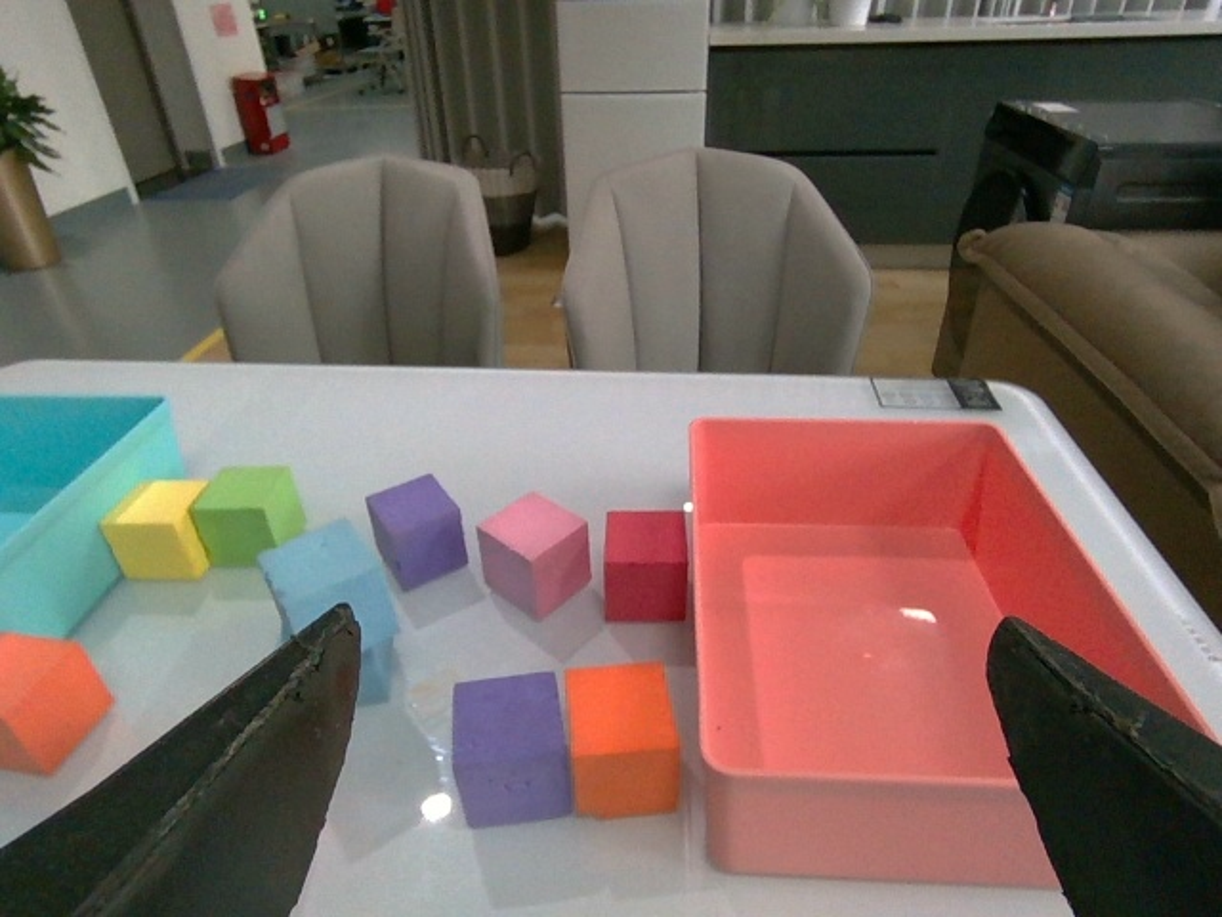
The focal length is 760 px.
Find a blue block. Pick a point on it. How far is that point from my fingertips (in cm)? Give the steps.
Where the fingertips would meet: at (671, 638), depth ≈ 10.0 cm
Blue block: at (325, 568), depth ≈ 49.0 cm
Forward = object depth − fingertip depth = 49.0 − 10.0 = 39.0 cm
Right of the fingertips ≈ -19.3 cm
Down from the fingertips ≈ 4.3 cm
Total distance = √(forward² + right² + down²) = √(39.0² + (-19.3)² + 4.3²) = 43.7 cm
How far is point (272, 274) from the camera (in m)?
1.182
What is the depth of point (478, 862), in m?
0.418
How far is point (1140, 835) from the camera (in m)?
0.075
